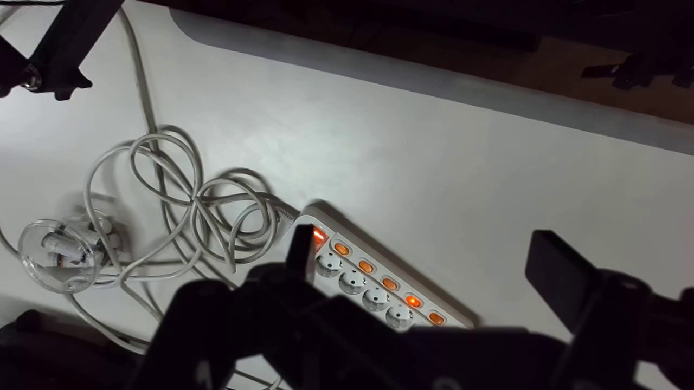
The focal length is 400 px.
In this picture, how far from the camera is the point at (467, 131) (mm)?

514

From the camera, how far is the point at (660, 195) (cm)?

51.1

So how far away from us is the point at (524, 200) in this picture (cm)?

53.3

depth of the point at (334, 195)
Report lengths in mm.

565

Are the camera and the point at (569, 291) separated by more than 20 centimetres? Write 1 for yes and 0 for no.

0

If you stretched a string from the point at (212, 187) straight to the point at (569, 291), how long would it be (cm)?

53.4

